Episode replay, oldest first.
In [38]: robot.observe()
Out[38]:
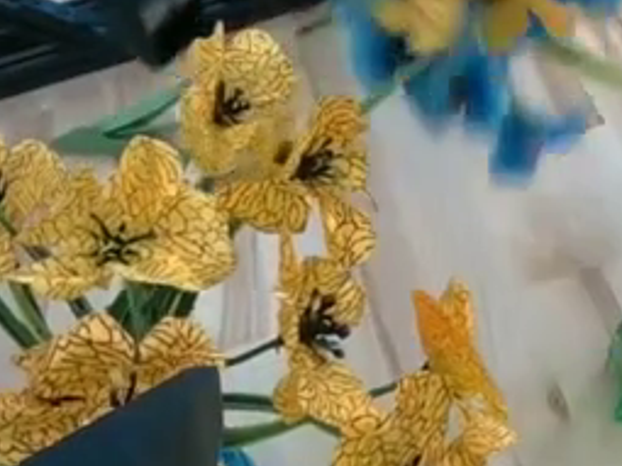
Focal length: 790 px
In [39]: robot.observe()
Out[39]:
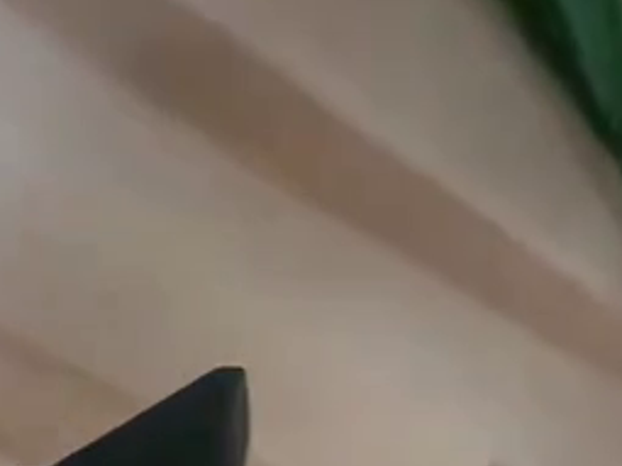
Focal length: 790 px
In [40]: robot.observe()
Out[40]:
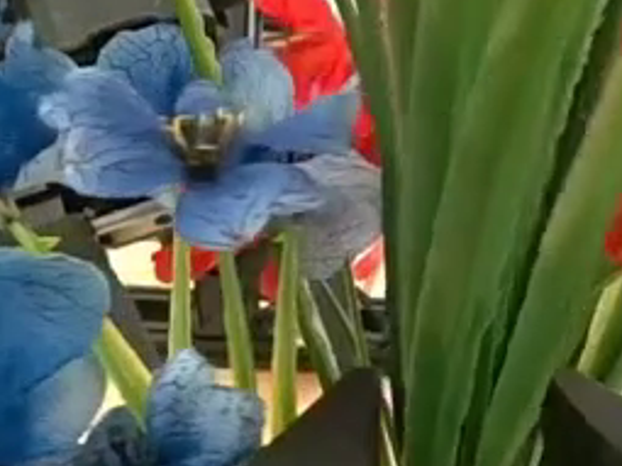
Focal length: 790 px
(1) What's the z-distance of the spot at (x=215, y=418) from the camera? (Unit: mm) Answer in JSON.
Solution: {"answer_mm": 114}
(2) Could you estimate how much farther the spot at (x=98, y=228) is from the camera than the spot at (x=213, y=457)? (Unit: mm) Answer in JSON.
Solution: {"answer_mm": 143}
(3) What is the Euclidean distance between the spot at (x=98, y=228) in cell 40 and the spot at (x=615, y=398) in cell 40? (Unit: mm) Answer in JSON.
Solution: {"answer_mm": 196}
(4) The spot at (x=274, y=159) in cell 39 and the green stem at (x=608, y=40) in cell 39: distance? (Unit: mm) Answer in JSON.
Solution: {"answer_mm": 73}
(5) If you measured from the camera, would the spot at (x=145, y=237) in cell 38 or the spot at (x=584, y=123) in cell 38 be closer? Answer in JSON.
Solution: {"answer": "spot at (x=145, y=237) in cell 38"}
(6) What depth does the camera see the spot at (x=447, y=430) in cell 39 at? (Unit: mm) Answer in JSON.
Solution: {"answer_mm": 178}
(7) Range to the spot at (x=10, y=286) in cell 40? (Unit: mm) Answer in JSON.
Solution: {"answer_mm": 101}
